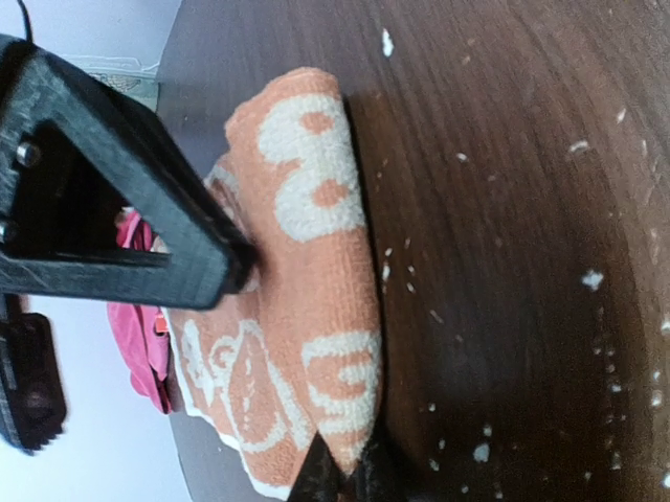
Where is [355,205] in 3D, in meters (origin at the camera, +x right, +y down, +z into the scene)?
(0.003, -0.013, 0.082)

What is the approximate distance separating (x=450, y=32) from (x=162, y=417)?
55.9 centimetres

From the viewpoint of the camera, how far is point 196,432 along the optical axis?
0.29 m

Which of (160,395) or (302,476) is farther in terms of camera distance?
(160,395)

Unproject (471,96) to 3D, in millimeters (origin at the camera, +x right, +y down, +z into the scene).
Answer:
(27, -35, 65)

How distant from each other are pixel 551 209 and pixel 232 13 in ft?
0.72

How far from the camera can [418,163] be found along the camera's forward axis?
78 mm

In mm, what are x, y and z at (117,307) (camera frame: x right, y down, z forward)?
(-287, 58, 381)

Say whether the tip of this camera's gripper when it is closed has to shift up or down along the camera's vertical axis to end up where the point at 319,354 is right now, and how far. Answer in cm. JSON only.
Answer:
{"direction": "up", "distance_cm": 3.2}

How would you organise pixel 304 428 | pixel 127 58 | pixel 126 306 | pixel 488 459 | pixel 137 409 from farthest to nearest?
pixel 127 58, pixel 137 409, pixel 126 306, pixel 304 428, pixel 488 459

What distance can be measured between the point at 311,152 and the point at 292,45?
0.240ft

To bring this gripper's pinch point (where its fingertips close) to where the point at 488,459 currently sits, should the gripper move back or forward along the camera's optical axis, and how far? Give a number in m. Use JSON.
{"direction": "back", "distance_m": 0.028}

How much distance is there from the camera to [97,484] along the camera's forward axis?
0.35m

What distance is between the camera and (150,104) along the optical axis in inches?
15.84

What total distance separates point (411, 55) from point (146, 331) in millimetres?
420

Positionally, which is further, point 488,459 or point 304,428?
point 304,428

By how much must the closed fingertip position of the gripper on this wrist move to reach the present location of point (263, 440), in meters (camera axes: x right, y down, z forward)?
(-0.028, 0.005, 0.010)

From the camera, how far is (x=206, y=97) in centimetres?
21.1

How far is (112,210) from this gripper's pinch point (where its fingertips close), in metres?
0.11

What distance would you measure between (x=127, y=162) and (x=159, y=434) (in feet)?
1.70

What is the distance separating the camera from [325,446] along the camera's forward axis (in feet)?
0.26

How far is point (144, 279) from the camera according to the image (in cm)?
7.2

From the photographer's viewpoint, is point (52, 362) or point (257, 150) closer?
point (257, 150)

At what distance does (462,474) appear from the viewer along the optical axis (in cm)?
7.0

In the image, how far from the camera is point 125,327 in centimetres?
38.1

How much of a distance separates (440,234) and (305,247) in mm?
31

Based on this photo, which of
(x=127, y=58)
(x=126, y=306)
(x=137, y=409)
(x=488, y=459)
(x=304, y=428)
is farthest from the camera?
(x=127, y=58)
